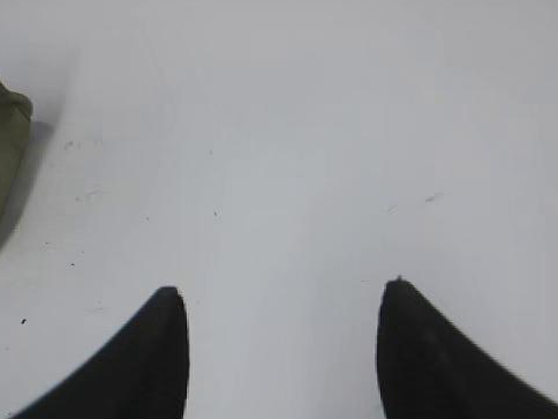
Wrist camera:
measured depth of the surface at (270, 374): 33 cm
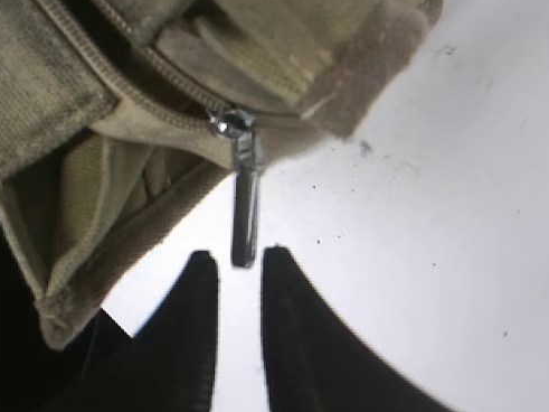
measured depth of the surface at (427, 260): 31 cm
